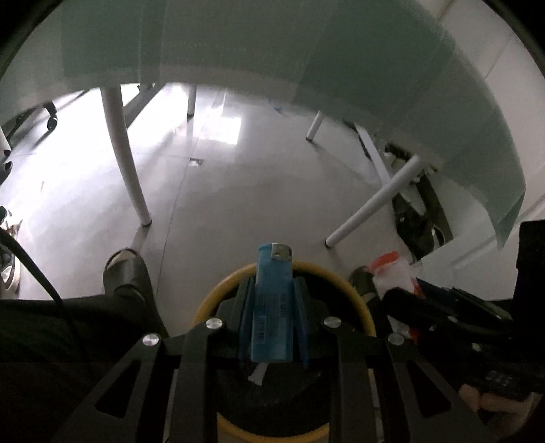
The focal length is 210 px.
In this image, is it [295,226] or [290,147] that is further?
[290,147]

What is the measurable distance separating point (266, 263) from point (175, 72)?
0.387 ft

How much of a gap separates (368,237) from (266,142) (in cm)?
48.1

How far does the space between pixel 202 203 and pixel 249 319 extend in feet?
1.540

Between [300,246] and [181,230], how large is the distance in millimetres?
301

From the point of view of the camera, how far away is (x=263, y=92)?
89mm

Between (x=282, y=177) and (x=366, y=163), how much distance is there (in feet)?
1.567

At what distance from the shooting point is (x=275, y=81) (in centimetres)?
8.3

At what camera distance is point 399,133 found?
0.105 m

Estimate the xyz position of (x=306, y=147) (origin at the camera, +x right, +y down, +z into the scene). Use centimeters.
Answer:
(13.2, -33.0, 76.3)

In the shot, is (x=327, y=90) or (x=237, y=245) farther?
(x=237, y=245)

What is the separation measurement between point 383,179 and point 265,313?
38.0 centimetres

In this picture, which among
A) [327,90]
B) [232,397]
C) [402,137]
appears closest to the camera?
[327,90]

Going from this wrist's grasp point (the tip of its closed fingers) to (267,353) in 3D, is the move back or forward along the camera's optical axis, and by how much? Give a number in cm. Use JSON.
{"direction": "back", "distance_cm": 4.0}

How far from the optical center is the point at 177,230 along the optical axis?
1.511 ft

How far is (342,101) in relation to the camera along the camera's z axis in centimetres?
9.2

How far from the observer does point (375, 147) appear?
0.394 metres

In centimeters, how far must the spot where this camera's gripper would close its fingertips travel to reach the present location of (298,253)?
40.6

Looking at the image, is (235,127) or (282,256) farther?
(235,127)

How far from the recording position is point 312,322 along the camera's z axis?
0.078 meters

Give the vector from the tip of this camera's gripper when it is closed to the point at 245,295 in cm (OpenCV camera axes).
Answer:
(-1.3, -0.5, -3.4)

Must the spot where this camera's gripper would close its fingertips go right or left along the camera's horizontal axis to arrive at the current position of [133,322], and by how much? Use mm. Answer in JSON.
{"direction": "left", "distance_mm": 195}

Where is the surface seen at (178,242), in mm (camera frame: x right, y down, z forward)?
(-215, 24, 449)

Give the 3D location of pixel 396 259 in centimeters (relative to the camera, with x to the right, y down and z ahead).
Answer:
(7.4, 1.6, 10.9)

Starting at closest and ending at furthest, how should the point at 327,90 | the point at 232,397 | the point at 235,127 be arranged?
the point at 327,90 < the point at 232,397 < the point at 235,127

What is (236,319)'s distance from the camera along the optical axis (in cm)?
8.0

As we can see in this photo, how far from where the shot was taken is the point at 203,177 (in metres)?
0.555
